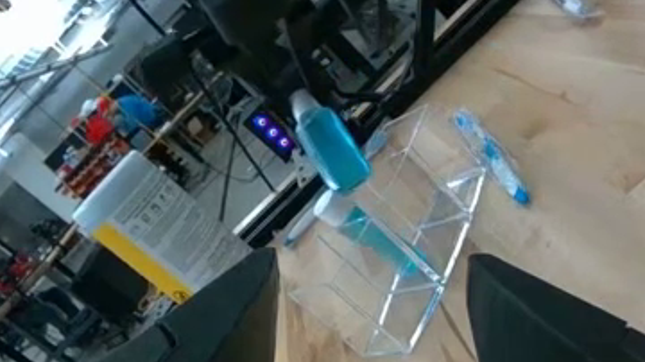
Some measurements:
Of the two, pixel (x=635, y=61) and pixel (x=45, y=108), the one nearest the camera is pixel (x=635, y=61).
Pixel (x=45, y=108) lies at a distance from pixel (x=627, y=142) of about 4.09 meters.
Out of pixel (x=627, y=142) and pixel (x=43, y=355), closest to the camera is pixel (x=627, y=142).
The z-distance from the camera to pixel (x=502, y=224) is 0.32 meters.
